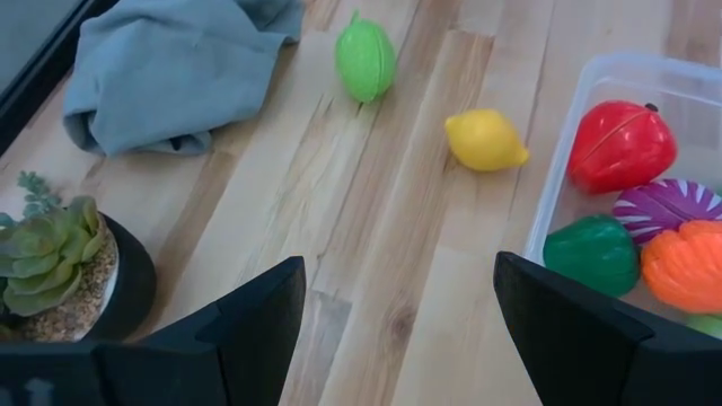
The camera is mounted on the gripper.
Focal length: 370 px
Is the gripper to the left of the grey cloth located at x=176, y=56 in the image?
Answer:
No
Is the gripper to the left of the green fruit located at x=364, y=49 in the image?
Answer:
No
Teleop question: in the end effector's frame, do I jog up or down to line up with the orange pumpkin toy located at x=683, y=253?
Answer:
down
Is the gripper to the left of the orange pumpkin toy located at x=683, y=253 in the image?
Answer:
Yes
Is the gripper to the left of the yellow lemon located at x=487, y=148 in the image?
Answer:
Yes
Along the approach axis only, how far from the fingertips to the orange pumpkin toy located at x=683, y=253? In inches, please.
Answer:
2.7
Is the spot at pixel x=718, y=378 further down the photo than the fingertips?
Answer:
Yes
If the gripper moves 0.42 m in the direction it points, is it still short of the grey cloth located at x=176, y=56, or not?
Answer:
No
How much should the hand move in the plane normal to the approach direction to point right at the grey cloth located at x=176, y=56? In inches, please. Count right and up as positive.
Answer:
[-6.4, 2.7]
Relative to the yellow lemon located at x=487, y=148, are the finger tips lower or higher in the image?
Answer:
Lower
